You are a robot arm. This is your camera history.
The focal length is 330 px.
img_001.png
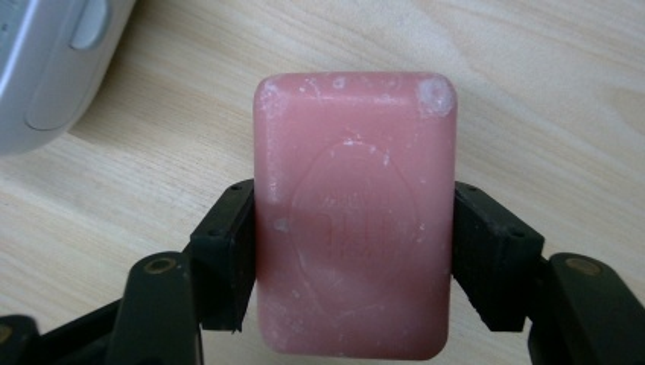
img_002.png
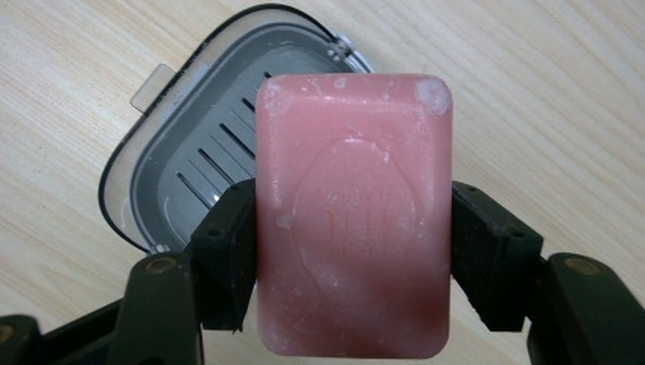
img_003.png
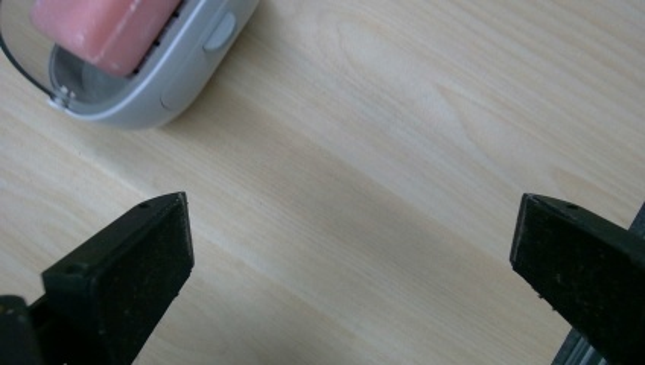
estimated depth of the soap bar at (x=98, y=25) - 13.5 centimetres
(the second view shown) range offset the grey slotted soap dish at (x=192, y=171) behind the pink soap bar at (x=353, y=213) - 8.0 centimetres
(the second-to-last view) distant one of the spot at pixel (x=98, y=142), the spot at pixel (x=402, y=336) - The spot at pixel (x=98, y=142)
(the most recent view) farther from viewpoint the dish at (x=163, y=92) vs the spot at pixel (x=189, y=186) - The spot at pixel (x=189, y=186)
